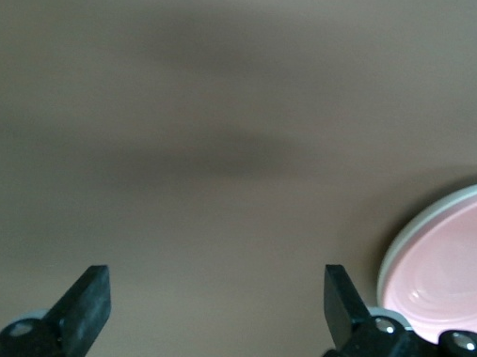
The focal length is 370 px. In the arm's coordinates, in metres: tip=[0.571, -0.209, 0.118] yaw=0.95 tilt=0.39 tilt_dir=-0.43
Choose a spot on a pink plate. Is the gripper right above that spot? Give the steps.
Pink plate: at (460, 268)
Going straight down, the gripper lands at: (212, 145)
Gap right in the picture ≈ 0.226 m
Gap up in the picture ≈ -0.142 m
Picture right, in the arm's axes = (cos(yaw), sin(yaw)) = (cos(0.95), sin(0.95)) = (0.582, 0.813)
Picture up, in the arm's axes = (-sin(yaw), cos(yaw)) = (-0.813, 0.582)
Move = gap right × picture right + gap up × picture up = 0.226 × (0.582, 0.813) + (-0.142) × (-0.813, 0.582) = (0.247, 0.101) m
Goal = tip + move = (0.571, -0.209) + (0.247, 0.101) = (0.818, -0.108) m
Length of the move = √(0.247² + 0.101²) = 0.267 m
Lined up (within 0.02 m)? 0.267 ≥ 0.02, so no
